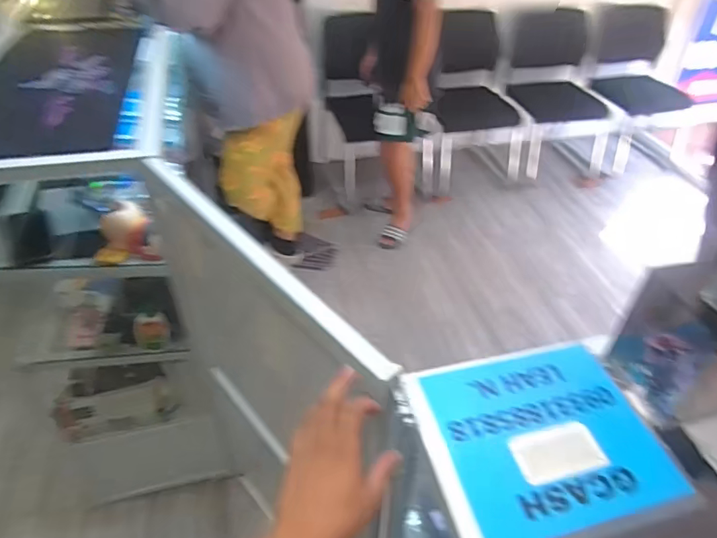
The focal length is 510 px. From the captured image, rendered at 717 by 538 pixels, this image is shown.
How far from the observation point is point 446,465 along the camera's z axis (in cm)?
46.7

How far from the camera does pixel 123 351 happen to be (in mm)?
1140

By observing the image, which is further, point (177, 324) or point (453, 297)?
point (453, 297)

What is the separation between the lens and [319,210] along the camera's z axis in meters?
2.390

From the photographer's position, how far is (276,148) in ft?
6.241

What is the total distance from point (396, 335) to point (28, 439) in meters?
1.237

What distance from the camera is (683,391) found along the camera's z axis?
1.551 feet

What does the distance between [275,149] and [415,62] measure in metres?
0.636

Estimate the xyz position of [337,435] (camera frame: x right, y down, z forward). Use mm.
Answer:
(-19, 157, 476)

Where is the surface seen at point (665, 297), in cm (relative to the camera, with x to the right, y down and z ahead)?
(30.5, 2.8, 48.5)

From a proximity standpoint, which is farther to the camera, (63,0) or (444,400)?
(63,0)

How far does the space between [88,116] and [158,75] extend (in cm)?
18.6

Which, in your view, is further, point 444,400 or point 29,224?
point 29,224

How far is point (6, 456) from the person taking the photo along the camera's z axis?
1.567 meters

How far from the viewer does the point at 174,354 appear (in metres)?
1.169

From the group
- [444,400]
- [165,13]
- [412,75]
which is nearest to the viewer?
[444,400]

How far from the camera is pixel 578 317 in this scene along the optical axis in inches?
77.49

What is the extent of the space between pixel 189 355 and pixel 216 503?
576 millimetres

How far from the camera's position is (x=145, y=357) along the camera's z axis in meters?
1.161

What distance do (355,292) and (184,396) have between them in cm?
98.6

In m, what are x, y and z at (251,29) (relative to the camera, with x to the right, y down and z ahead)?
(-0.311, -0.699, 1.519)

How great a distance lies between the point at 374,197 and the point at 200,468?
1444 mm

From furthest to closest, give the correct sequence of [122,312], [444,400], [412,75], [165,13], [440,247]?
[440,247], [412,75], [165,13], [122,312], [444,400]
